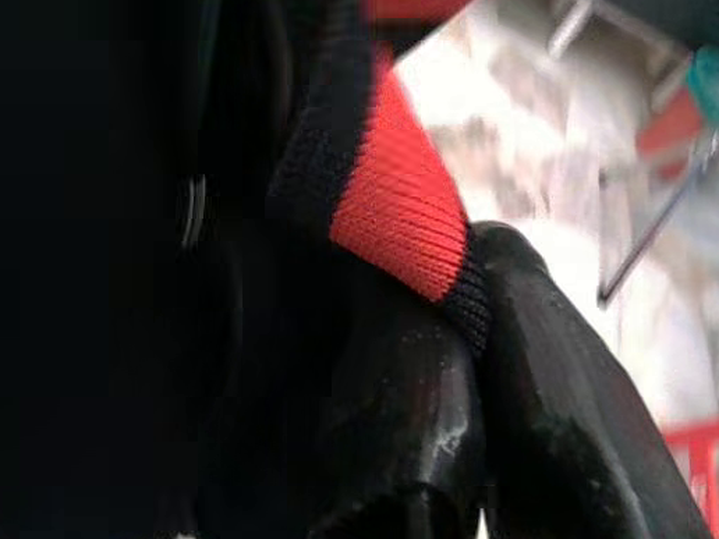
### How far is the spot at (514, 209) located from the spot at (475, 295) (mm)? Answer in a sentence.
It comes to 1158 millimetres.

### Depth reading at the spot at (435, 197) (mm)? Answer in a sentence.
It's 60 millimetres away.

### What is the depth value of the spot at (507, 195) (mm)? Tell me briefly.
Somewhere near 1184 millimetres.

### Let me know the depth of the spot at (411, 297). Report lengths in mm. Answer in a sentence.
I'd estimate 61 millimetres.

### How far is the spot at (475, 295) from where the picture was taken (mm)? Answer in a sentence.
I'd estimate 62 millimetres.

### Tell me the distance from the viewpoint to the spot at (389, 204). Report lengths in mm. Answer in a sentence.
That's 59 millimetres.

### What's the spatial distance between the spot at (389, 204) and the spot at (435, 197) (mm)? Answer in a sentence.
It's about 5 millimetres.

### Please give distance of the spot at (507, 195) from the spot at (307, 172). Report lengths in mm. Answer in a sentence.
The distance is about 1177 millimetres.

